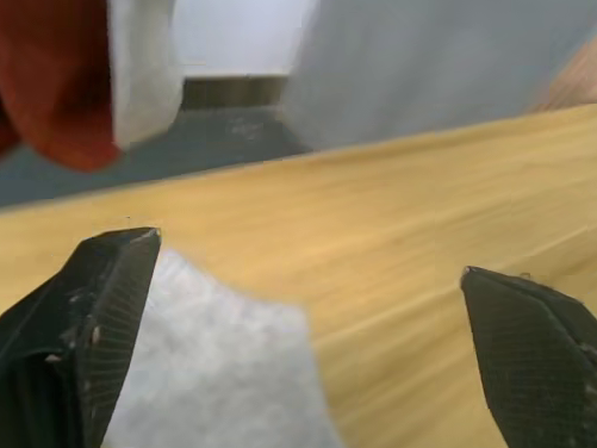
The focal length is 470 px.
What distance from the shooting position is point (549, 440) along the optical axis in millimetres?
73

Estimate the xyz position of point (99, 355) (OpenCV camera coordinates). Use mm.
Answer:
(-29, 19, 67)

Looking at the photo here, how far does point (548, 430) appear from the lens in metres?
0.074

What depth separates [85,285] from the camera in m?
0.069

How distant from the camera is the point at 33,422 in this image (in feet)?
0.200

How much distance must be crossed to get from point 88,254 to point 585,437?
0.263 feet

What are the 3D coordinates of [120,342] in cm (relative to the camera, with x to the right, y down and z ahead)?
(-3.0, 2.0, 7.6)

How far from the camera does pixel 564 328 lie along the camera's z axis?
7.3 centimetres

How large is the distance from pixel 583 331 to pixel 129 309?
0.245ft

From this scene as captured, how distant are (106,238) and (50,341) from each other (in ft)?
0.084

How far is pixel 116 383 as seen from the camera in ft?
0.248

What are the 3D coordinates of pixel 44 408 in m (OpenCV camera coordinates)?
(-0.035, 0.025, 0.062)

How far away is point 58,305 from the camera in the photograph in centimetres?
6.5

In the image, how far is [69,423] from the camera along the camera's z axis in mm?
63

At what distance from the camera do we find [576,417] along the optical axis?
0.224 ft
